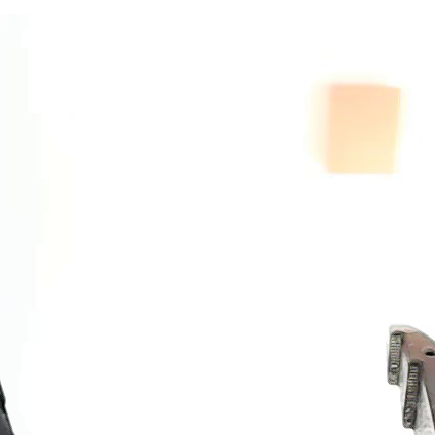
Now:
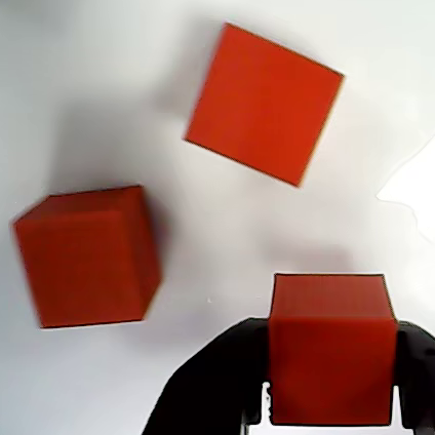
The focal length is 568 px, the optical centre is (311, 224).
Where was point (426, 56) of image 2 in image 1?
out of view
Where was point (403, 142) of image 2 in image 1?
out of view
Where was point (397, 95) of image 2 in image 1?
out of view
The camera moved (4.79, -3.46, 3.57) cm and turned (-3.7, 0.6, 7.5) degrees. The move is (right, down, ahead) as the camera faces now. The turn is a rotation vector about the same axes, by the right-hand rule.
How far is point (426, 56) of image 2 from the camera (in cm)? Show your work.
Match in image 1: out of view, so can't triangulate
Estimated depth ≈ 10.9 cm
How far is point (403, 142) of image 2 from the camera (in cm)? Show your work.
Match in image 1: out of view, so can't triangulate
Estimated depth ≈ 11.2 cm
